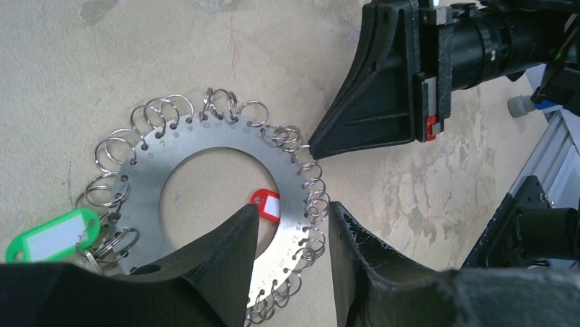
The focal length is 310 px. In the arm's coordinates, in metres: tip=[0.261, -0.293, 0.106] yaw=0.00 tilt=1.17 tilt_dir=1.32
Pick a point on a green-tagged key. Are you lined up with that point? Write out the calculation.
Green-tagged key: pixel (45, 244)
Spot straight below the gripper: (233, 219)
Error right in the image ≈ -0.104 m
Error up in the image ≈ -0.018 m
Image right, in the arm's axes = (cos(yaw), sin(yaw)) = (cos(0.00), sin(0.00)) = (1.000, 0.000)
Image up, in the arm's axes = (-sin(yaw), cos(yaw)) = (0.000, 1.000)
Move = error right * image right + error up * image up = -0.104 * (1.000, 0.000) + (-0.018) * (0.000, 1.000) = (-0.104, -0.018) m
Goal = tip + move = (0.261, -0.293) + (-0.104, -0.018) = (0.157, -0.311) m
Length of the move = sqrt((-0.104)^2 + (-0.018)^2) = 0.106 m
Lined up (within 0.02 m)? 0.106 >= 0.02, so no
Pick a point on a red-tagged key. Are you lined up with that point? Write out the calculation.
Red-tagged key: pixel (266, 197)
Spot straight below the gripper: (233, 219)
Error right in the image ≈ 0.023 m
Error up in the image ≈ 0.018 m
Image right, in the arm's axes = (cos(yaw), sin(yaw)) = (cos(0.00), sin(0.00)) = (1.000, 0.000)
Image up, in the arm's axes = (-sin(yaw), cos(yaw)) = (0.000, 1.000)
Move = error right * image right + error up * image up = 0.023 * (1.000, 0.000) + 0.018 * (0.000, 1.000) = (0.023, 0.018) m
Goal = tip + move = (0.261, -0.293) + (0.023, 0.018) = (0.284, -0.275) m
Length of the move = sqrt(0.023^2 + 0.018^2) = 0.029 m
Lined up (within 0.02 m)? 0.029 >= 0.02, so no
